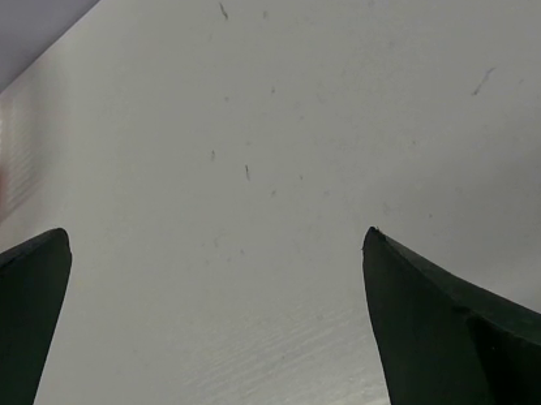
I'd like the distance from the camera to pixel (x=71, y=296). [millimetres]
Its depth is about 396 mm.
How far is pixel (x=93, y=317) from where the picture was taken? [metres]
I'd say 0.373 m.
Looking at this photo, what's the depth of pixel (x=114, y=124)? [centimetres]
Roughly 45.1 cm.
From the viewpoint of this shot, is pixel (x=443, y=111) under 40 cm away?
Yep
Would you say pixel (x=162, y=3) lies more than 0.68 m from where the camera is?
Nope
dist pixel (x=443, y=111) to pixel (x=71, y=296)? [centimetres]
Roughly 30.2 cm.
